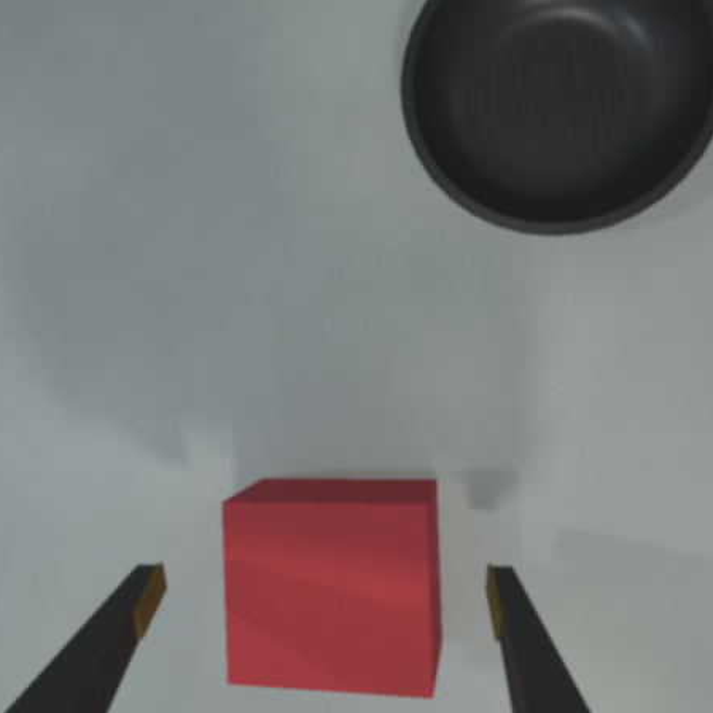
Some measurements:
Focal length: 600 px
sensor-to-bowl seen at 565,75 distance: 15.1 cm
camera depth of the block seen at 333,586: 14.4 cm
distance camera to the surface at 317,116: 17.0 cm
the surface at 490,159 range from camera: 15.5 cm
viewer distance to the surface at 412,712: 16.7 cm
